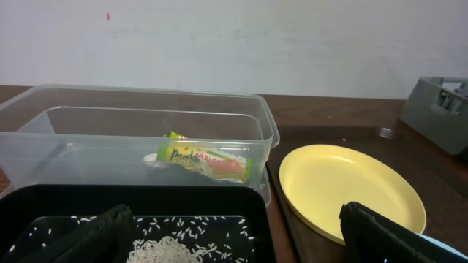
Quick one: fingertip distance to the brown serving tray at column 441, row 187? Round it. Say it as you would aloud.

Forty-two centimetres

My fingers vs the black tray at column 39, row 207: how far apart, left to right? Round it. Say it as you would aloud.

Left twenty-one centimetres

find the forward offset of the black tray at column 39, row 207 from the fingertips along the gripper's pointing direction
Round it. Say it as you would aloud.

Twelve centimetres

